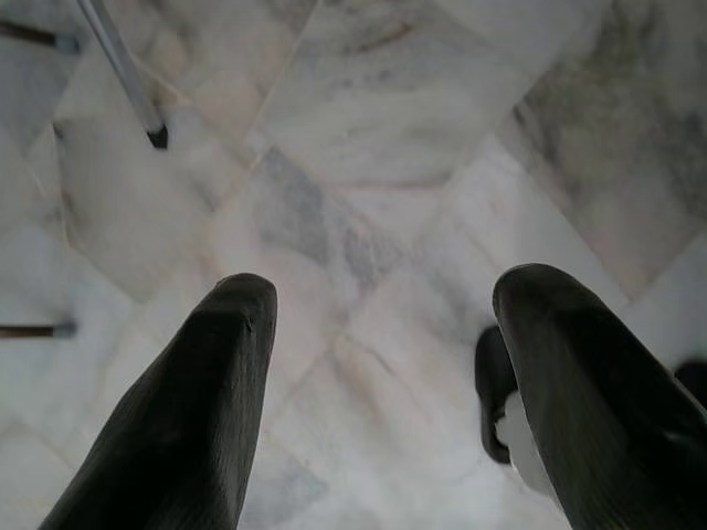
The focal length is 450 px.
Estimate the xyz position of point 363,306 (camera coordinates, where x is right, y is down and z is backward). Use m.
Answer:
(0.004, 0.059, -0.666)

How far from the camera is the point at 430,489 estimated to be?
0.660 meters

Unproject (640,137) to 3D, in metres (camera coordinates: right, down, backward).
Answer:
(0.384, -0.178, -0.618)

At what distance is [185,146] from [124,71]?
13.3cm

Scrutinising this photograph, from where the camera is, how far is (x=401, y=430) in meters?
0.662

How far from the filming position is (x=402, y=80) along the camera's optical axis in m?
0.655

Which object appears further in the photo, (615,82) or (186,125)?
(186,125)

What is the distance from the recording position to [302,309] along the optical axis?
2.219 feet

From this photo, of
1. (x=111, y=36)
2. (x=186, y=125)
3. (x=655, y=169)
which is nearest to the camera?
(x=111, y=36)

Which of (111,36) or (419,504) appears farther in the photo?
(419,504)

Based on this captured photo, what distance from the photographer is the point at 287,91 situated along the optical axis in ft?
2.208

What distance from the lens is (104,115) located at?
2.317 feet

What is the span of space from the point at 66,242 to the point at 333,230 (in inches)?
17.32

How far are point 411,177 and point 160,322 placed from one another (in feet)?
1.472

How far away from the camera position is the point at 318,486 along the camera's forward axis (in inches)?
26.78

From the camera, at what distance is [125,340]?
2.344 feet

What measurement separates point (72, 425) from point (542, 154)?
2.793 ft

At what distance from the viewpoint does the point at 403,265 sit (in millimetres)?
659

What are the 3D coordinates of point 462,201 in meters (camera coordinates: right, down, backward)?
(0.145, -0.093, -0.648)

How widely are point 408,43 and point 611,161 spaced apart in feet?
1.092

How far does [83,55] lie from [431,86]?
552 millimetres

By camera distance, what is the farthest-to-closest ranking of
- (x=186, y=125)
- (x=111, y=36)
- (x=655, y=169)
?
(x=186, y=125)
(x=655, y=169)
(x=111, y=36)

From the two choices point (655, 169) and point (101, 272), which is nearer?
point (655, 169)
